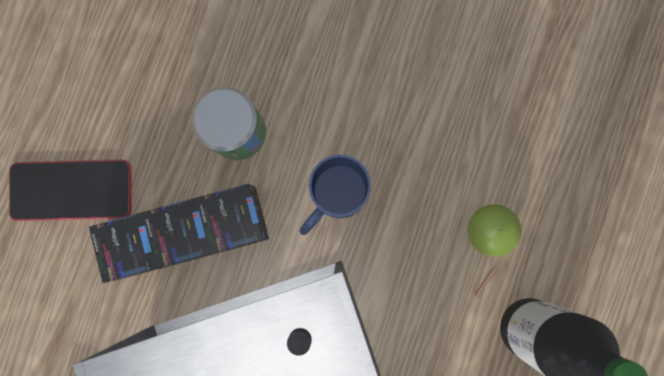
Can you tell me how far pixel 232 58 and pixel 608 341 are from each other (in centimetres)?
55.6

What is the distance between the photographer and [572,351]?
645 millimetres

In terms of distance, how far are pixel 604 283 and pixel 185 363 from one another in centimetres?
53.8

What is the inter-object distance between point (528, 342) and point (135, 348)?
40.5cm

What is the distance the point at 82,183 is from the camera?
0.876 metres

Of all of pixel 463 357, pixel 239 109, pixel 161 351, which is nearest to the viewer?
pixel 161 351

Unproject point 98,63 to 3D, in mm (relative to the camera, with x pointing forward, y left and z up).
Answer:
(894, 305, 163)

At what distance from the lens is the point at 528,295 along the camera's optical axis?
2.848 ft

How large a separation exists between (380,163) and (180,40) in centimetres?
30.6

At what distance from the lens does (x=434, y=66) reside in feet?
2.914

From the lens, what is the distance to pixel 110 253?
31.86 inches

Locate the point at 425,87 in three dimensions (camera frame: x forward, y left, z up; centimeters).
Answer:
(88.6, -12.1, 13.0)

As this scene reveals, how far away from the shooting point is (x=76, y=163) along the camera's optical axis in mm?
878

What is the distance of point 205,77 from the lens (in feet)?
2.924

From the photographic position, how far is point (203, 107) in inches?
30.61

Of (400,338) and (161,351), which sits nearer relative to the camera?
(161,351)

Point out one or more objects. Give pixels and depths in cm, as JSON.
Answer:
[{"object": "can", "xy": [229, 123], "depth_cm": 77.6}]

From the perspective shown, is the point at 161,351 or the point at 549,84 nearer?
the point at 161,351
